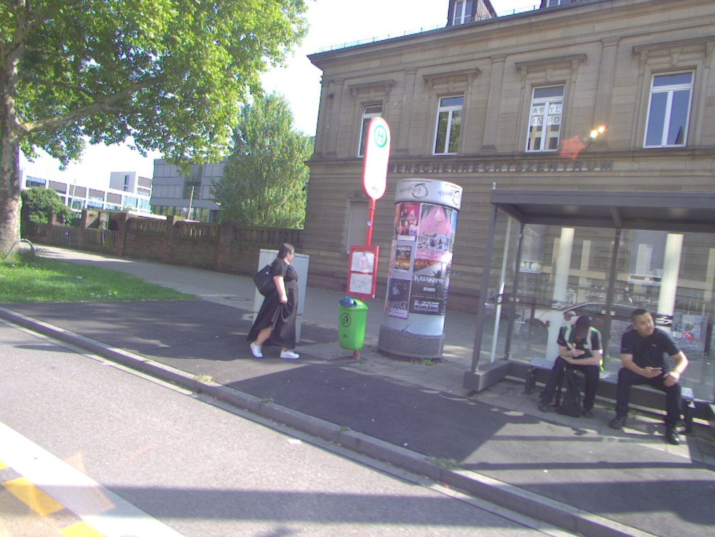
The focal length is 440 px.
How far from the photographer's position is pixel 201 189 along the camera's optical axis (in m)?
78.5

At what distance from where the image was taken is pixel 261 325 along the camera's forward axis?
20.0ft

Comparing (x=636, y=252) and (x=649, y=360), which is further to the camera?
(x=636, y=252)

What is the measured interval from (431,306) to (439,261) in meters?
0.70

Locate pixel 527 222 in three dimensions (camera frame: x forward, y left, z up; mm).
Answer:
(6509, -2570, 662)

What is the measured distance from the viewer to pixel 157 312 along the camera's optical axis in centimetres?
941

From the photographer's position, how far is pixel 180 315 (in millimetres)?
9222

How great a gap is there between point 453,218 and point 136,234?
2466cm

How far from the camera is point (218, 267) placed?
74.0 ft

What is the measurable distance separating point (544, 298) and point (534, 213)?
8270 millimetres

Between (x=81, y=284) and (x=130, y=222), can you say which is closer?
(x=81, y=284)

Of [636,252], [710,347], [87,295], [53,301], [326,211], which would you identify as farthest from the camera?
[326,211]

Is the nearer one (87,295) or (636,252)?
(87,295)

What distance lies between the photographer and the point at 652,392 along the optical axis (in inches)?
193

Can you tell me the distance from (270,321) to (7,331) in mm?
4168

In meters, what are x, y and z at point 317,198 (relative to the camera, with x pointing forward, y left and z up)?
(19.29, 1.70, 2.88)

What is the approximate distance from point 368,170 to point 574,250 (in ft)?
10.4

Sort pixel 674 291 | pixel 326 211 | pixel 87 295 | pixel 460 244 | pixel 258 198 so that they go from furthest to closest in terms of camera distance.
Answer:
pixel 258 198 > pixel 326 211 > pixel 460 244 > pixel 87 295 > pixel 674 291

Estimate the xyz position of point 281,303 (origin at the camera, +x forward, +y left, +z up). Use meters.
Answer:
(6.08, 1.03, -0.46)

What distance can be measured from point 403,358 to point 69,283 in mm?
9113

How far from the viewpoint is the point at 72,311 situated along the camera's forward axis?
8533 millimetres

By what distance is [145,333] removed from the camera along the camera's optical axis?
7.22m

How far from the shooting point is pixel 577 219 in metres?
6.03
